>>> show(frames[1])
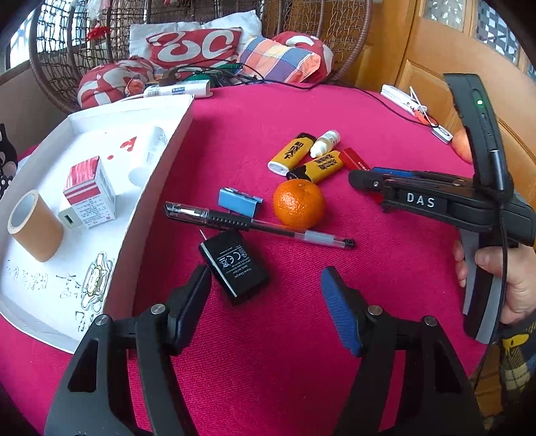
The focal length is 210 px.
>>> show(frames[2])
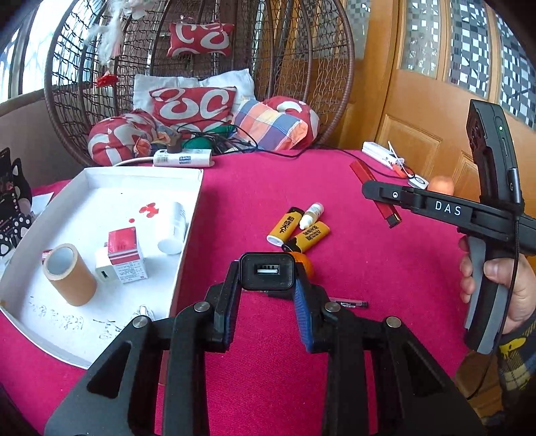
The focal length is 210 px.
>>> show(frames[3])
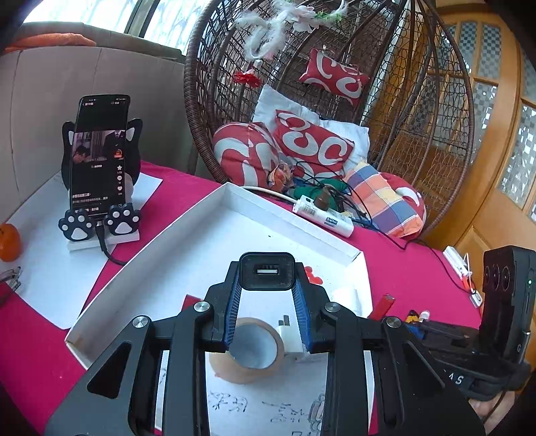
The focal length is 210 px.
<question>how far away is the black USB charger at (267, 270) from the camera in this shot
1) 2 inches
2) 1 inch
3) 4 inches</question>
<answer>3</answer>
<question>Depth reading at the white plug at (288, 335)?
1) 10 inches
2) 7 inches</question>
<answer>2</answer>
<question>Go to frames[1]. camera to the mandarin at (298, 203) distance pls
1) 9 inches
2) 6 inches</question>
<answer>2</answer>
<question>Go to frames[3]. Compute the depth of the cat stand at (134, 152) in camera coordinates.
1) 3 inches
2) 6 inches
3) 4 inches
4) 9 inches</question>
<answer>4</answer>
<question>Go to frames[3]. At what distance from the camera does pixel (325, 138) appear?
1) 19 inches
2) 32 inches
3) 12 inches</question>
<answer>2</answer>
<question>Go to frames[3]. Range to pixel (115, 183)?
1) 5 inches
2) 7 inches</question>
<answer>2</answer>
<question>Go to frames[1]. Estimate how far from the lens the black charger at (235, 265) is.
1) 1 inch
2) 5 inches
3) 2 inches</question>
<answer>2</answer>
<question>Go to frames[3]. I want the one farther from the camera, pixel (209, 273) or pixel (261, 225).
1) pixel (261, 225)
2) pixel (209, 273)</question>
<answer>1</answer>
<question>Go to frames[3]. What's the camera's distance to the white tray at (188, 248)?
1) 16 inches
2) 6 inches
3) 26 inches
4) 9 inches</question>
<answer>4</answer>
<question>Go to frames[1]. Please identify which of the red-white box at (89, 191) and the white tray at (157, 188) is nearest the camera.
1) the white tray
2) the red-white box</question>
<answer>2</answer>
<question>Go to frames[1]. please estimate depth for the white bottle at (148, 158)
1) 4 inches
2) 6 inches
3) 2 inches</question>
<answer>2</answer>
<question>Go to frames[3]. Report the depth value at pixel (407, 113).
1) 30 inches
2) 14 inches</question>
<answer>1</answer>
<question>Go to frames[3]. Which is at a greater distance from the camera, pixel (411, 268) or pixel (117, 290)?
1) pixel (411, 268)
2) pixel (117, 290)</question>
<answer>1</answer>
